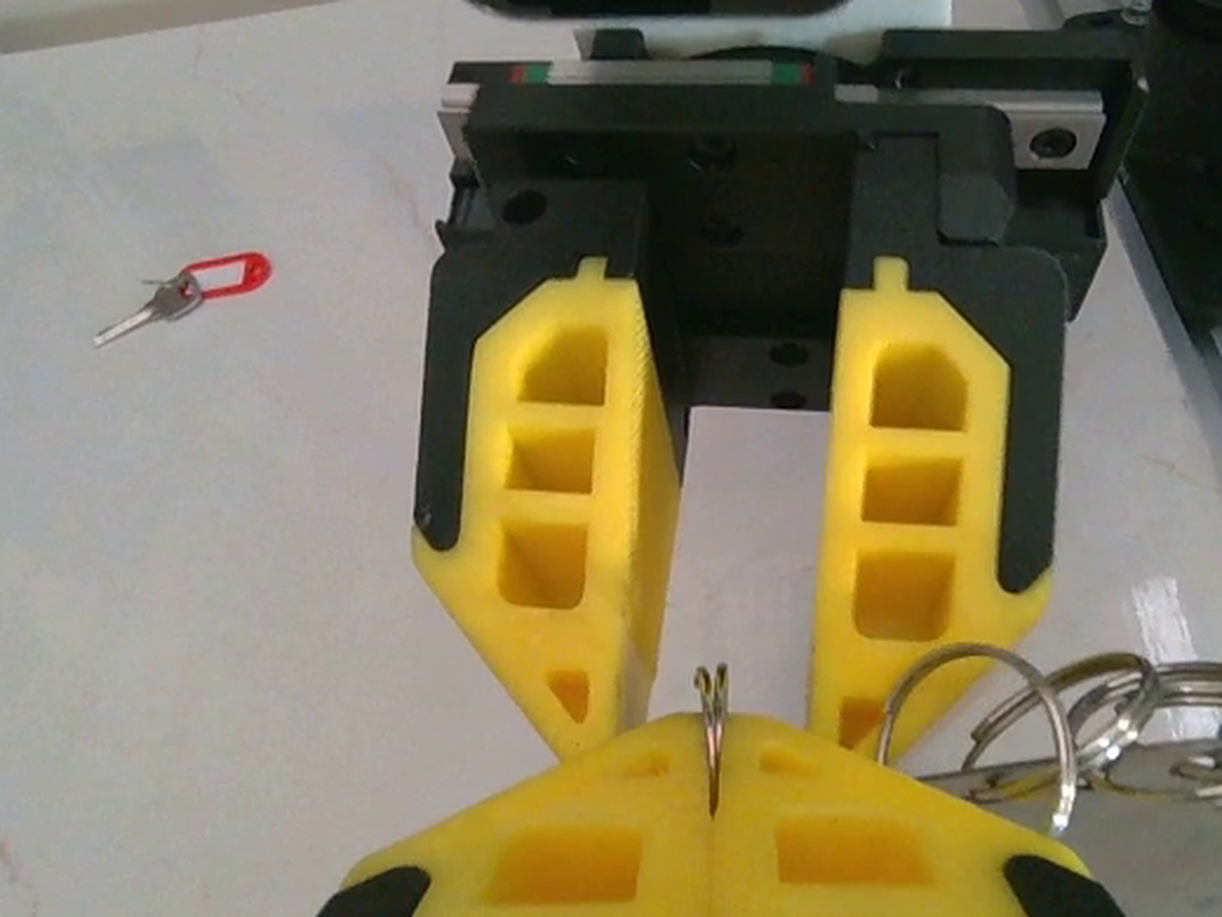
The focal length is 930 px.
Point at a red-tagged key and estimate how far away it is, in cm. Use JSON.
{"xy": [229, 276], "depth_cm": 43.9}
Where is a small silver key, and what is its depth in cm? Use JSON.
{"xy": [177, 295], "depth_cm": 43.7}
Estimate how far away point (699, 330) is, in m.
0.150
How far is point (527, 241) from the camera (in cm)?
11.7
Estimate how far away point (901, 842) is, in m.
0.070
